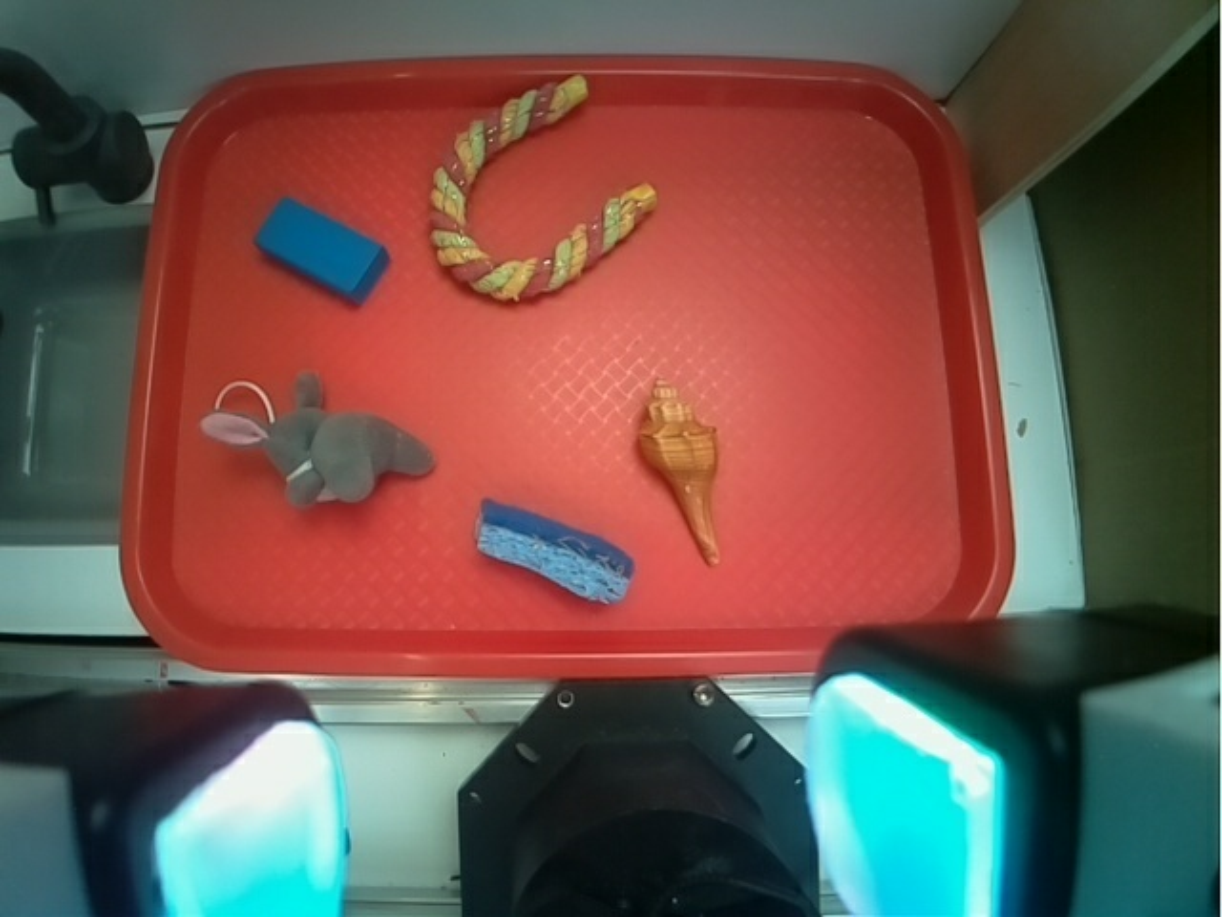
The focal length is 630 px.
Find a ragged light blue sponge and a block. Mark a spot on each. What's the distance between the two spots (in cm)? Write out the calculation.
Ragged light blue sponge: pixel (554, 553), depth: about 26.5 cm
Block: pixel (321, 247), depth: about 29.7 cm
Difference in the image plane: about 18.1 cm
Depth difference = 29.7 - 26.5 = 3.2 cm
Total distance = sqrt(difference in the image plane^2 + depth difference^2) = sqrt(18.1^2 + 3.2^2) = 18.4 cm
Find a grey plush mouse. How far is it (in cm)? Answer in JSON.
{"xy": [333, 451], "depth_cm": 26.0}
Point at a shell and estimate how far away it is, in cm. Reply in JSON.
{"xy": [682, 465], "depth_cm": 27.7}
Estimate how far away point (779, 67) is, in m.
0.30
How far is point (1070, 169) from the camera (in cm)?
29.1
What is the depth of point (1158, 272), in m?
0.25
